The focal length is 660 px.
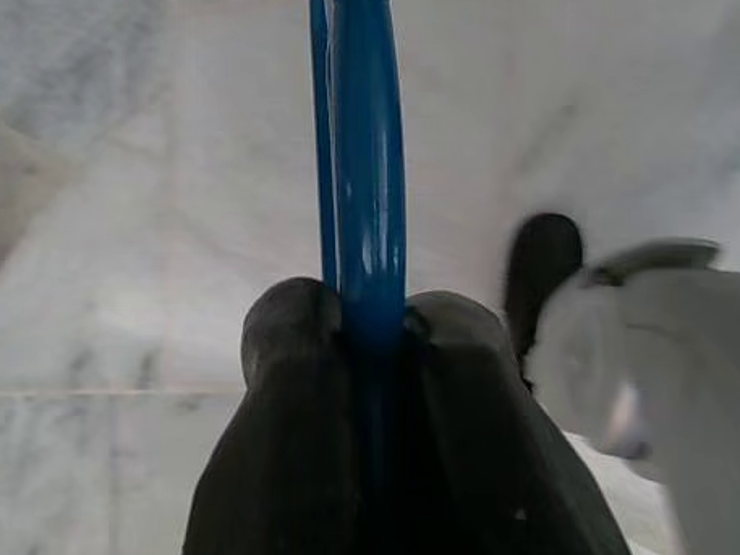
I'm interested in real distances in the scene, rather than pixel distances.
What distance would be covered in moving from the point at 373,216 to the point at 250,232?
0.57 metres

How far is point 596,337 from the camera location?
309 mm

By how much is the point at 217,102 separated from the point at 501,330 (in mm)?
580

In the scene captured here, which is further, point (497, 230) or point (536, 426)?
point (497, 230)

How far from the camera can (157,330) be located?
2.153 feet

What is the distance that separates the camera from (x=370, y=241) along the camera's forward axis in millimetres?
80

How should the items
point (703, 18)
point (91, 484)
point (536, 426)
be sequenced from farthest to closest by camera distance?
point (91, 484) → point (703, 18) → point (536, 426)

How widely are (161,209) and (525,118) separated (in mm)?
353

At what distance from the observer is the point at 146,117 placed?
621 millimetres

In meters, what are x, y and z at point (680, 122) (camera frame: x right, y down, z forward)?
(0.273, -0.137, 0.605)

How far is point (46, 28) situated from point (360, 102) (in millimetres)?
647

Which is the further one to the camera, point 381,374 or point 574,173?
point 574,173

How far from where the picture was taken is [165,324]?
2.150 ft

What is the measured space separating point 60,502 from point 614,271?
2.059ft

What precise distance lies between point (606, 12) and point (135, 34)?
1.396ft

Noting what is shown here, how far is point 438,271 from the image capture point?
0.64 metres

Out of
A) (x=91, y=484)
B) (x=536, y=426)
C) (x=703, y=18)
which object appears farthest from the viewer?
(x=91, y=484)

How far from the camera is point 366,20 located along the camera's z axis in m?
0.08

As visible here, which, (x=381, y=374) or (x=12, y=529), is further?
(x=12, y=529)

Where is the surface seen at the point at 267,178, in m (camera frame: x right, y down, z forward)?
(-0.097, -0.094, 0.629)

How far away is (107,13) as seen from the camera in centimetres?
60.6

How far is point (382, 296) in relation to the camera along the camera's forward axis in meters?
0.08

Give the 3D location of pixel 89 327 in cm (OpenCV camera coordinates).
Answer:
(-28.6, 5.2, 65.7)
